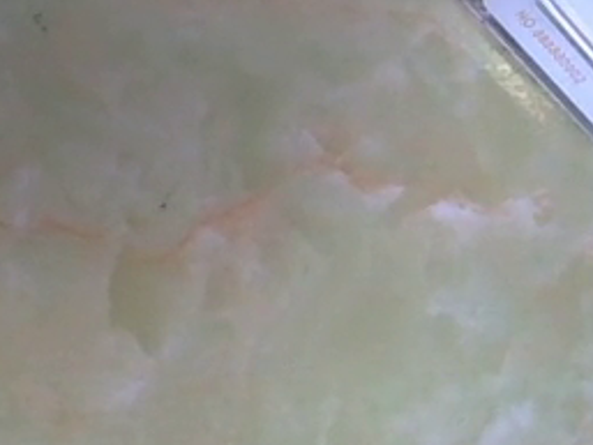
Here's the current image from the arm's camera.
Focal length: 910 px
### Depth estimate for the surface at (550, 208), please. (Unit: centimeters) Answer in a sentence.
The z-distance from the camera to the surface at (550, 208) is 24 cm.

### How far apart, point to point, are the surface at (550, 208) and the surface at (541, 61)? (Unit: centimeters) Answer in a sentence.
In the real scene, the surface at (550, 208) and the surface at (541, 61) are separated by 4 cm, point to point.

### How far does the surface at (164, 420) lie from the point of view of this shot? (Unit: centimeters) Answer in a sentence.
From the look of it, the surface at (164, 420) is 18 cm from the camera.

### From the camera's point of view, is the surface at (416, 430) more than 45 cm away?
No

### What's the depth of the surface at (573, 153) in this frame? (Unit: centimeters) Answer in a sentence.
The distance from the camera to the surface at (573, 153) is 25 cm.

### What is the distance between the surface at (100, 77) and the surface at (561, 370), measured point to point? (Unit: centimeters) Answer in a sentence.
A straight line from the surface at (100, 77) to the surface at (561, 370) would be 14 cm long.

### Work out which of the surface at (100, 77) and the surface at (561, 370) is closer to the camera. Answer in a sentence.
From the camera's viewpoint, the closer of the surface at (100, 77) and the surface at (561, 370) is the surface at (100, 77).

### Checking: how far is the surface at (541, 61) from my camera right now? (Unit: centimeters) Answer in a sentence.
The range from the camera to the surface at (541, 61) is 23 cm.

